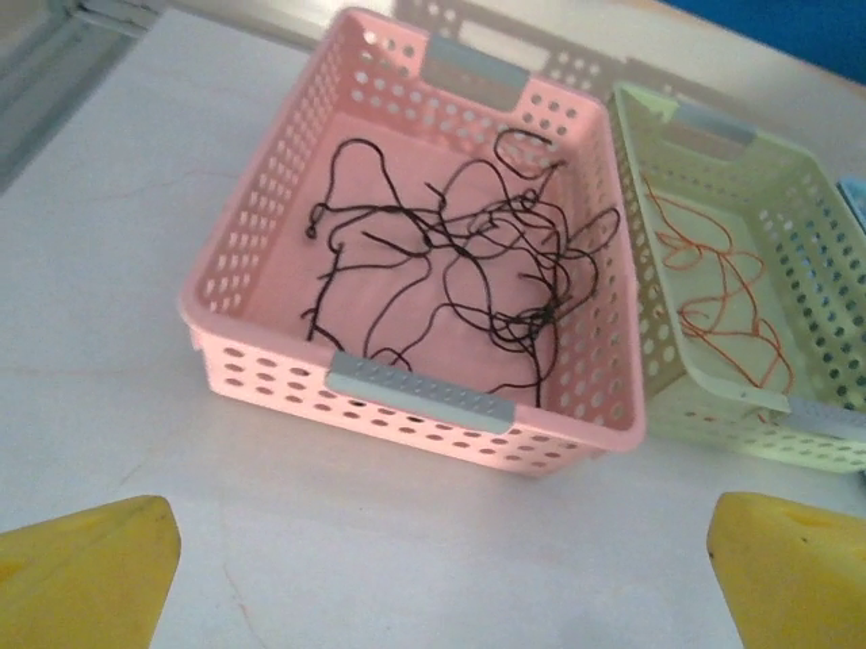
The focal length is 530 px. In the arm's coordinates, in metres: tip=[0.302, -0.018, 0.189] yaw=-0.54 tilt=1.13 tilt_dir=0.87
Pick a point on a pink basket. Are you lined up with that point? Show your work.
Pink basket: at (420, 395)
Going straight down, the gripper lands at: (313, 642)
Gap right in the image ≈ 0.023 m
Gap up in the image ≈ 0.079 m
Image right, in the arm's axes = (cos(yaw), sin(yaw)) = (cos(-0.54), sin(-0.54)) = (0.858, -0.514)
Image up, in the arm's axes = (-sin(yaw), cos(yaw)) = (0.514, 0.858)
Move = gap right × image right + gap up × image up = 0.023 × (0.858, -0.514) + 0.079 × (0.514, 0.858) = (0.060, 0.056) m
Target = tip + move = (0.302, -0.018) + (0.060, 0.056) = (0.362, 0.038) m
Length of the move = √(0.060² + 0.056²) = 0.082 m
Lined up (within 0.02 m)? 0.082 ≥ 0.02, so no
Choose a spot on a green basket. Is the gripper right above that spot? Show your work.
Green basket: at (738, 413)
Going straight down, the gripper lands at: (313, 642)
Gap right in the image ≈ 0.212 m
Gap up in the image ≈ 0.109 m
Image right, in the arm's axes = (cos(yaw), sin(yaw)) = (cos(-0.54), sin(-0.54)) = (0.858, -0.514)
Image up, in the arm's axes = (-sin(yaw), cos(yaw)) = (0.514, 0.858)
Move = gap right × image right + gap up × image up = 0.212 × (0.858, -0.514) + 0.109 × (0.514, 0.858) = (0.238, -0.015) m
Target = tip + move = (0.302, -0.018) + (0.238, -0.015) = (0.540, -0.033) m
Length of the move = √(0.238² + (-0.015)²) = 0.238 m
Lined up (within 0.02 m)? 0.238 ≥ 0.02, so no
